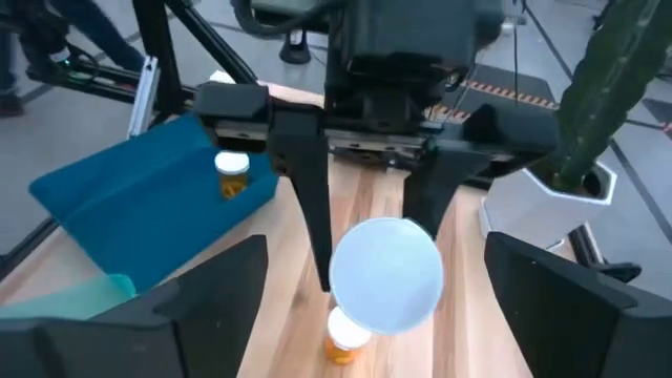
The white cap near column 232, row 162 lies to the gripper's left.
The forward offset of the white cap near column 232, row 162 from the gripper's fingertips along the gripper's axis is 36 cm.
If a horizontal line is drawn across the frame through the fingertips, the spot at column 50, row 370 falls below it.
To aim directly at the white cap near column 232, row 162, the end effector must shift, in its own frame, down.
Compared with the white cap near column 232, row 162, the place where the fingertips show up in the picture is lower.
